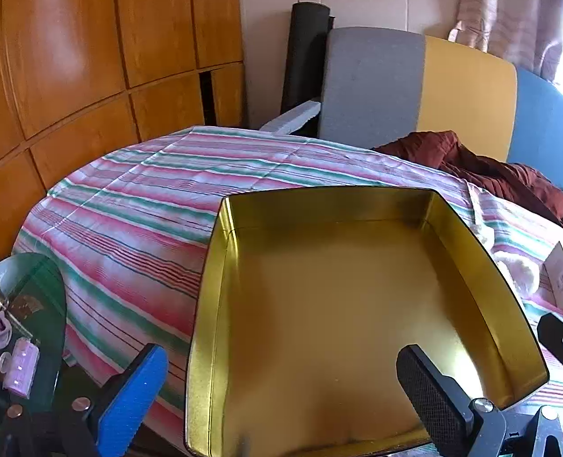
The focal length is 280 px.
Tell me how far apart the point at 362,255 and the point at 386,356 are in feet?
0.408

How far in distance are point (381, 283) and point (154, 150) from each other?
0.619m

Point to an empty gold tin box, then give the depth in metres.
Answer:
(342, 323), 0.234 metres

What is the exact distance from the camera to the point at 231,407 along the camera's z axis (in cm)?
17.5

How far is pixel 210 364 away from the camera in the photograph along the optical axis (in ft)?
0.636

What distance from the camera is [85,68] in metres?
0.542

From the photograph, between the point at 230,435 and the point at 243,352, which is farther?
the point at 243,352

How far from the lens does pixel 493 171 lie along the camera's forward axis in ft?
1.705

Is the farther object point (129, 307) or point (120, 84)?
point (120, 84)

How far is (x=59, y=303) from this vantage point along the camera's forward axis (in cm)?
25.7

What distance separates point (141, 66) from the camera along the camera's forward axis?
72.9 cm

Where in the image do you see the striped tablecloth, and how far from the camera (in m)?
(127, 220), 0.389 m

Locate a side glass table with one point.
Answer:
(38, 291)

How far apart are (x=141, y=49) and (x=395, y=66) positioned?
892 millimetres

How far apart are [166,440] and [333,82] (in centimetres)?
113.1

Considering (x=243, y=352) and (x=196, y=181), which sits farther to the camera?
(x=196, y=181)

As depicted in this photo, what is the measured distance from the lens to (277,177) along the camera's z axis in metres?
0.461

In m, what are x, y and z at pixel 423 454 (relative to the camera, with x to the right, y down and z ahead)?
(0.106, 0.161, 0.128)

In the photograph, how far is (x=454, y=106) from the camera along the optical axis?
78.5cm

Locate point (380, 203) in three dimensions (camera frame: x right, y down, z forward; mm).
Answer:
(125, -35, 334)

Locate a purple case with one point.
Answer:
[20,367]
